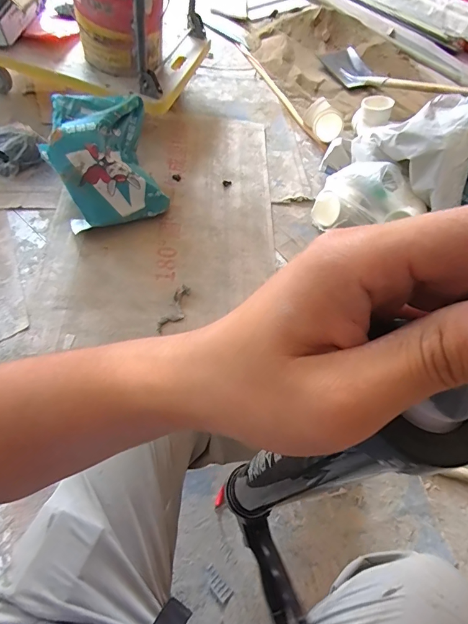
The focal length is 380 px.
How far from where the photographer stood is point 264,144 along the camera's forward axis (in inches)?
59.35

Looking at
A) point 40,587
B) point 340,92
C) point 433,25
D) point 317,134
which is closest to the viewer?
point 40,587

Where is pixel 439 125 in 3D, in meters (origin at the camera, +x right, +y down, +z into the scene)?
(0.610, -0.553, 1.115)

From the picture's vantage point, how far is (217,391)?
14.2 centimetres

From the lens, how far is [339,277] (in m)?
0.12

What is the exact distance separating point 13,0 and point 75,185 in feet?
2.60

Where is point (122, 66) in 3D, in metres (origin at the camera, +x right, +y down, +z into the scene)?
(-0.375, -0.825, 1.266)

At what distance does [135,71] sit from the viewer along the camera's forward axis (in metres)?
1.29

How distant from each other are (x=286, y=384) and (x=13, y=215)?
132.0cm

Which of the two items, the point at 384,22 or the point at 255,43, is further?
the point at 384,22

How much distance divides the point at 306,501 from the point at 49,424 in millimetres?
800

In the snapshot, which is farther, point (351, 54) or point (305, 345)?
point (351, 54)

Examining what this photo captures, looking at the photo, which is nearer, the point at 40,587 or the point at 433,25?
the point at 40,587

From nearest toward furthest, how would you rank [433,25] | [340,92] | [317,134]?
[317,134] < [340,92] < [433,25]

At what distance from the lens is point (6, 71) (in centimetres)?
139.2

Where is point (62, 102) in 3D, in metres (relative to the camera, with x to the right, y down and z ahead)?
(-0.459, -0.562, 1.007)

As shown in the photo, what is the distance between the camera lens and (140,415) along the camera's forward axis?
16.6 centimetres

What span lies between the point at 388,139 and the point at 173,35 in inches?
37.64

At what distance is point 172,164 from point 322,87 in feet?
2.93

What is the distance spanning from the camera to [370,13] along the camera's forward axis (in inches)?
80.91

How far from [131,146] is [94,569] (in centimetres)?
114.5

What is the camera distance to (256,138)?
1510mm

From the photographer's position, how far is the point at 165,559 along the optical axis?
498 mm
